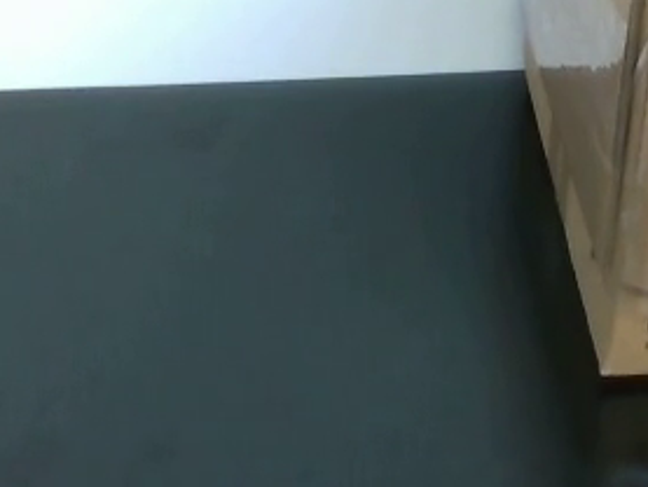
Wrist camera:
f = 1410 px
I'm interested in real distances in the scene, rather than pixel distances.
Euclidean the spot at (122,420)–the spot at (265,141)	179 millimeters
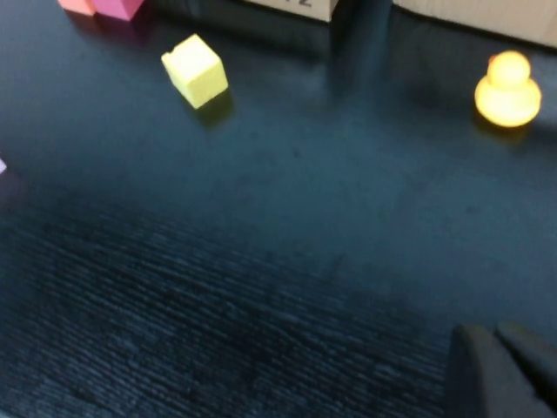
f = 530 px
Euclidean the spot at (144,34)–the spot at (236,148)	146 millimeters
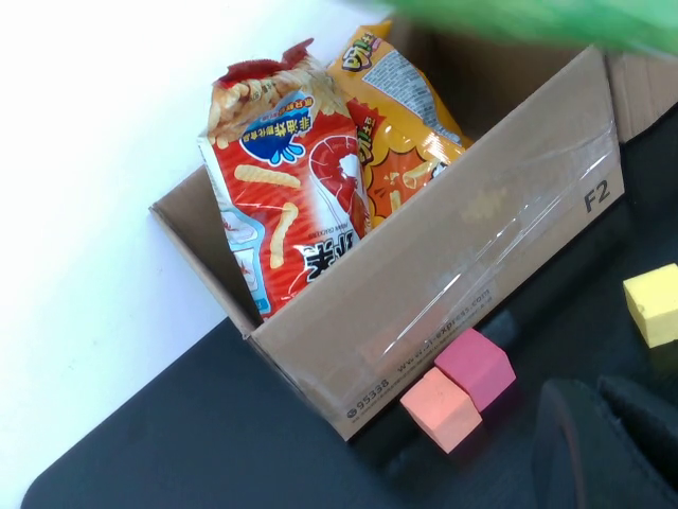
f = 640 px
Euclidean the spot at (646,172)–the spot at (123,339)	491 millimeters
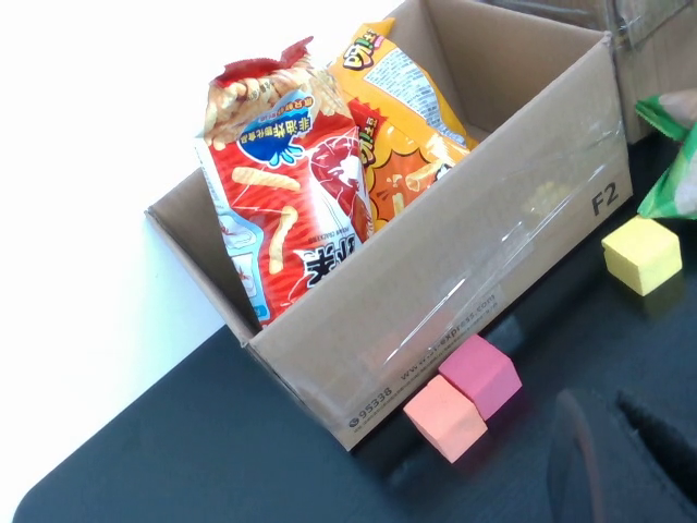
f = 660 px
Euclidean the spot at (321,282)–the spot at (260,477)	201 millimeters
